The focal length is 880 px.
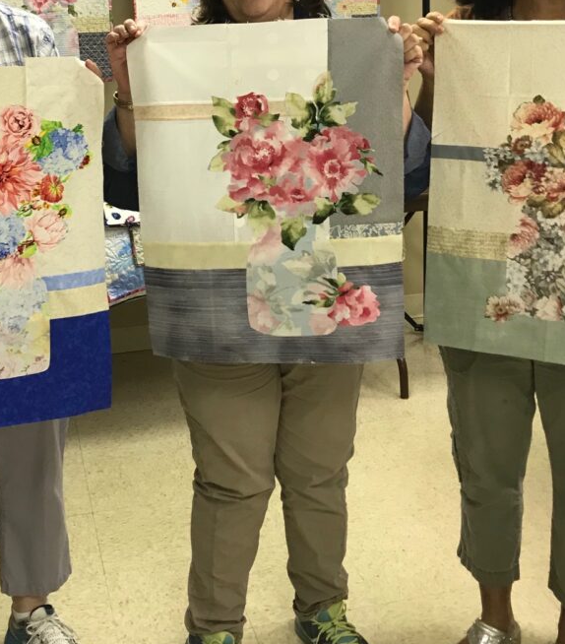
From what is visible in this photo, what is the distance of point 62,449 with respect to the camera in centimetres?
162

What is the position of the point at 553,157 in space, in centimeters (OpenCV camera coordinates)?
(43, -26, 141)

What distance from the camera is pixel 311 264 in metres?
1.42

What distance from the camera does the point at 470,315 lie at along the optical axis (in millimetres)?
1495

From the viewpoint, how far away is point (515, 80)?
4.56ft

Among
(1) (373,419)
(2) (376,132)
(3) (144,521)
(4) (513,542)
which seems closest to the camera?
(2) (376,132)

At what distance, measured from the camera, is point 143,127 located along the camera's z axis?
1.36 metres

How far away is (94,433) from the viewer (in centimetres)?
281

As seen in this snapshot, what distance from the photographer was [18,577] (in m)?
1.68

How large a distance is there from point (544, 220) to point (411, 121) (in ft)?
0.89

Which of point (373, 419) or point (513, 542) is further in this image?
point (373, 419)

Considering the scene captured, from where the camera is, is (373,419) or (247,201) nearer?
(247,201)

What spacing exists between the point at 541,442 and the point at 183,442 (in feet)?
3.59

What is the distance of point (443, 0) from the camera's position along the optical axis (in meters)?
3.61

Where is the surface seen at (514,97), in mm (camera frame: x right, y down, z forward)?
(368, -356, 1400)

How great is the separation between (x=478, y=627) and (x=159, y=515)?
2.99 ft

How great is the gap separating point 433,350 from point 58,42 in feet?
6.00

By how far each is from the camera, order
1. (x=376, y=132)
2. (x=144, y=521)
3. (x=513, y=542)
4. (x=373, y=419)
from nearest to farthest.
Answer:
(x=376, y=132) → (x=513, y=542) → (x=144, y=521) → (x=373, y=419)

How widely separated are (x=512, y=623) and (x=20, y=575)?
3.09 ft

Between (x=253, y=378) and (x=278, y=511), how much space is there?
0.96m

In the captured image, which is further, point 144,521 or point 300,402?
point 144,521

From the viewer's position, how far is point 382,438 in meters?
2.75

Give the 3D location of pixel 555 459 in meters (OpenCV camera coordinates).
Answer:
(0.46, 0.23, 1.54)
